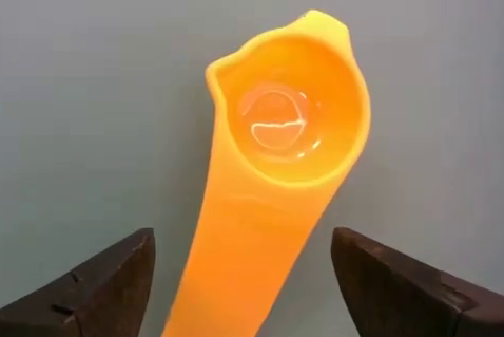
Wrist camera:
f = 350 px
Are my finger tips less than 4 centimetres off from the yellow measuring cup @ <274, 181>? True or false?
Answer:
true
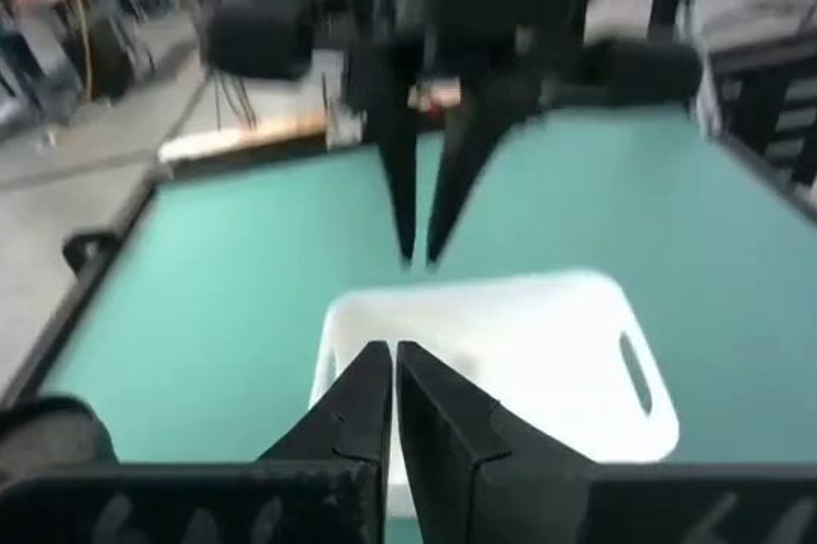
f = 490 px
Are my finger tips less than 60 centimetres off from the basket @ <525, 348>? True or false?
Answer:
true
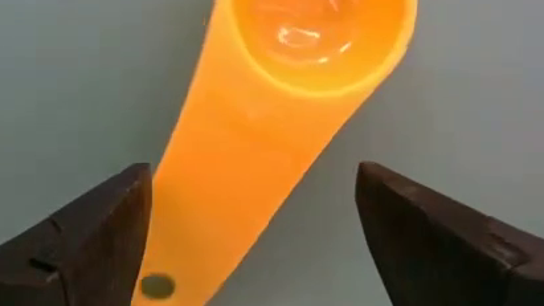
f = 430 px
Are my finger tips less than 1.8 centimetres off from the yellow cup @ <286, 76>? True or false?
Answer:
false
